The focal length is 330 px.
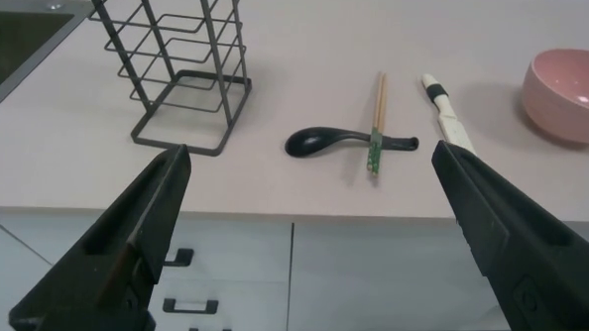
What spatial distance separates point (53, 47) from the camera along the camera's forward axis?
538 millimetres

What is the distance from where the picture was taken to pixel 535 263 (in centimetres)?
7.6

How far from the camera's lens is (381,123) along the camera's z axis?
42.3 cm

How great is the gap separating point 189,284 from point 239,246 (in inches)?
7.45

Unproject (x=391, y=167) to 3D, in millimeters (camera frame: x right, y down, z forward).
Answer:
(116, 4, 393)

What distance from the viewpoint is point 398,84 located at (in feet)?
1.696

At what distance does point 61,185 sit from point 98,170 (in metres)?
0.039

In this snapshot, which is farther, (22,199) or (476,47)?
(476,47)

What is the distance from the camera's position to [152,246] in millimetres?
90

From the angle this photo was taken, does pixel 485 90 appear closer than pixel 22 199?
No

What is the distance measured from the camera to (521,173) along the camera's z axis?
40.4 centimetres

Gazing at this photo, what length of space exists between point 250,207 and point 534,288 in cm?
28.6

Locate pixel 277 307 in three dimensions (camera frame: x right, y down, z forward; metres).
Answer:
(-0.037, 0.295, 0.665)

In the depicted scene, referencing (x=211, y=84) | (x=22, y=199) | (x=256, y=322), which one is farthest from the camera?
(x=256, y=322)

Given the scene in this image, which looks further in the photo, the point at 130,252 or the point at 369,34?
the point at 369,34

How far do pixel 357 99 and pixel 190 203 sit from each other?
28.1 cm

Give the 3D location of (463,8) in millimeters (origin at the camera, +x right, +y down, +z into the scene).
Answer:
(374, -348, 724)

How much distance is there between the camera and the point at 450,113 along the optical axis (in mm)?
454

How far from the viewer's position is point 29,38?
641 millimetres

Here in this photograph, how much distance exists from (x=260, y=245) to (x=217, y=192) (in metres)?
0.114

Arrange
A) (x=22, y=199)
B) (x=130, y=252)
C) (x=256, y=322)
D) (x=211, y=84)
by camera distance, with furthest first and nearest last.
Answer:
(x=256, y=322), (x=211, y=84), (x=22, y=199), (x=130, y=252)

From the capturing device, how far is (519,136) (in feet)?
1.486

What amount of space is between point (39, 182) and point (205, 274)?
0.265 meters
